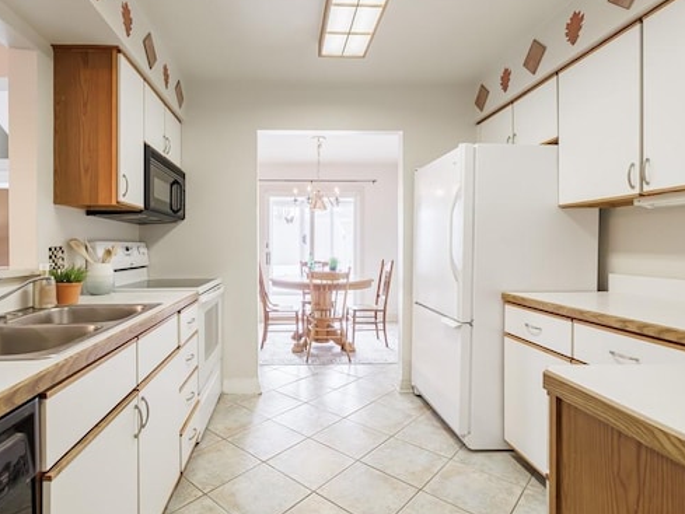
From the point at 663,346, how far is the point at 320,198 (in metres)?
4.06

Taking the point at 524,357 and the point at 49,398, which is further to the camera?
the point at 524,357

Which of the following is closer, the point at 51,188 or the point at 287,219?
the point at 51,188

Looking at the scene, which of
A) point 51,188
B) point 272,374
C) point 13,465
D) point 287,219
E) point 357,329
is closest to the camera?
point 13,465

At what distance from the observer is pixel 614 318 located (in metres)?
1.50

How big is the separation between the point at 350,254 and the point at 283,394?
3455mm

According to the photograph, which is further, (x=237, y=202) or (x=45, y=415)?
(x=237, y=202)

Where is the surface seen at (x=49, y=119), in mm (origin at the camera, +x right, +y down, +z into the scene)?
(-1374, -642, 1615)

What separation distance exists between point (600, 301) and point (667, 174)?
0.59 meters

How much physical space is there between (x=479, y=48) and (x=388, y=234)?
367 centimetres

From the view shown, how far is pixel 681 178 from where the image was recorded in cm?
157

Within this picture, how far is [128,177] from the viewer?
5.89 feet

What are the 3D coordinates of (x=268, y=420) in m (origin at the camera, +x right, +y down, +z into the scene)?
(-0.50, 1.08, 2.42)

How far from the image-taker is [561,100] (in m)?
2.16

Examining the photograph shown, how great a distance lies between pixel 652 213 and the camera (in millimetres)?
2021

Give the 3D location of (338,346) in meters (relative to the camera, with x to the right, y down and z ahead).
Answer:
(-0.08, 1.02, 4.28)

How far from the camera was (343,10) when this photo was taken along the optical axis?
1927 millimetres

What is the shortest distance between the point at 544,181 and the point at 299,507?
2053mm

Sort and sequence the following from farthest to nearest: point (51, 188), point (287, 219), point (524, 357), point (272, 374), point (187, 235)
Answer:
1. point (287, 219)
2. point (272, 374)
3. point (187, 235)
4. point (524, 357)
5. point (51, 188)

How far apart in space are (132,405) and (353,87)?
104 inches

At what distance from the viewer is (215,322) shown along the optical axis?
2.55m

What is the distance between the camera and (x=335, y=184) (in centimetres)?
588

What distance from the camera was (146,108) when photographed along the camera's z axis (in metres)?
2.02
